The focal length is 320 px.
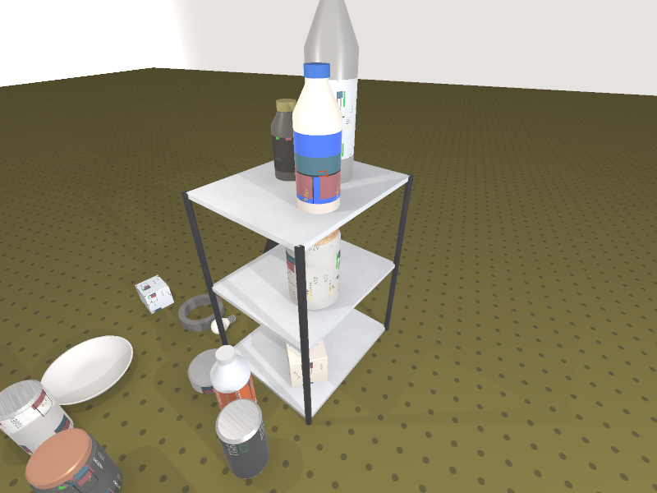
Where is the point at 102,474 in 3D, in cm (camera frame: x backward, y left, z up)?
(-45.6, 32.0, -32.2)

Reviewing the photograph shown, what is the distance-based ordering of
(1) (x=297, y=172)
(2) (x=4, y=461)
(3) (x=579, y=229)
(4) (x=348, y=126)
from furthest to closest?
(3) (x=579, y=229), (2) (x=4, y=461), (4) (x=348, y=126), (1) (x=297, y=172)

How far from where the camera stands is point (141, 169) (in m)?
1.597

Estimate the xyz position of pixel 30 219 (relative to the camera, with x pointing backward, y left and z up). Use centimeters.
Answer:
(-118.2, 108.9, 9.8)

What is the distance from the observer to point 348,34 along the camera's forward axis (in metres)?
0.417

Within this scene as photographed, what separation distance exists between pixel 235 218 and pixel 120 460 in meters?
0.459

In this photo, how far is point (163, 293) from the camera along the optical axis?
802mm

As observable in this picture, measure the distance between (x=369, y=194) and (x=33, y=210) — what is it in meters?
1.413

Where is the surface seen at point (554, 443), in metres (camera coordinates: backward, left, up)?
(-0.559, -0.391, -0.340)

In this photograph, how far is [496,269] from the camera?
0.960m

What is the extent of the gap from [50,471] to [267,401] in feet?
1.031

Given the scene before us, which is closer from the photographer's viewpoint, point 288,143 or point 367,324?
point 288,143

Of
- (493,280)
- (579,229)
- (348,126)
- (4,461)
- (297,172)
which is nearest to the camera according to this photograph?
(297,172)

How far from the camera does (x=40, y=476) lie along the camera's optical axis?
1.324 ft

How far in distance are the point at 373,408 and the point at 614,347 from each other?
0.579 meters

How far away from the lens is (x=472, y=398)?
2.053ft

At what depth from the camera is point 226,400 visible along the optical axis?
0.544 meters

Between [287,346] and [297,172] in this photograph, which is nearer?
[297,172]

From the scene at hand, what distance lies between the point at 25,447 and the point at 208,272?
38.8cm

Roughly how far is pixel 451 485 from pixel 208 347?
52.8 centimetres

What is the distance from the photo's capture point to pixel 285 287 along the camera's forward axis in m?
0.594

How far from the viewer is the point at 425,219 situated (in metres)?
1.202
